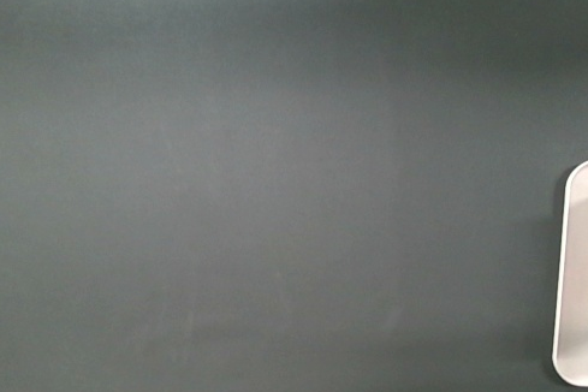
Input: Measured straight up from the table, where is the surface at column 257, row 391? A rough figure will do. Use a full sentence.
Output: Measured up from the table, the surface at column 257, row 391 is at 0 inches.
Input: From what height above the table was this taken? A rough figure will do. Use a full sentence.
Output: The camera is 21 inches above the table.
